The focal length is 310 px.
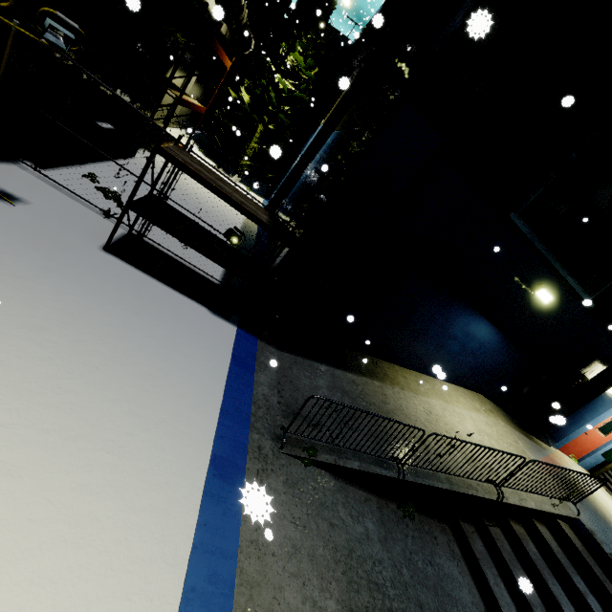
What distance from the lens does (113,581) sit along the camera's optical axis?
241 cm

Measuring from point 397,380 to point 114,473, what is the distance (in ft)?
21.0

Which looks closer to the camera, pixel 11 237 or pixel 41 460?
pixel 41 460

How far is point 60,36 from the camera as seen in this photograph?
4082 millimetres

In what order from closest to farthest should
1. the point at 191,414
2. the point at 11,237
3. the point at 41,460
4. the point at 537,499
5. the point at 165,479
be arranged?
the point at 41,460 → the point at 165,479 → the point at 191,414 → the point at 11,237 → the point at 537,499

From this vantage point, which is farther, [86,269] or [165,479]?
[86,269]

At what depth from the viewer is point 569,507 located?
21.2ft

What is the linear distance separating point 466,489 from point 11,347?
705 cm

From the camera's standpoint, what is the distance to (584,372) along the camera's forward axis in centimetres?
927

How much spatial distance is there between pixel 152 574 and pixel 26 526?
1.06 m

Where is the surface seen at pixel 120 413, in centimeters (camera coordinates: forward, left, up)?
(343, 208, -121)

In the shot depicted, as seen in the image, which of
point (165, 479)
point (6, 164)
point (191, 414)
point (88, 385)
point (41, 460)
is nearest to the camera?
point (41, 460)

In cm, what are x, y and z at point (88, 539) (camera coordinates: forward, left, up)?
(250, 178, -191)

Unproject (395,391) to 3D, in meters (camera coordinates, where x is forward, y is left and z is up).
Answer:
(7.30, -2.13, -2.04)

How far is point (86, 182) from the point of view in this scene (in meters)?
6.80

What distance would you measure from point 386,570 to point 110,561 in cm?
350

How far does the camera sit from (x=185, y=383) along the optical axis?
4332 mm

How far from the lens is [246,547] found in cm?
321

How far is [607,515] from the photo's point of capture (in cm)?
809

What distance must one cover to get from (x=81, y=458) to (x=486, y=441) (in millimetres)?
7894

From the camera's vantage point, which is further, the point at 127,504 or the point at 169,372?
the point at 169,372

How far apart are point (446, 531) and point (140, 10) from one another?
599 inches

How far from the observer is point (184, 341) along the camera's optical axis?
496 cm
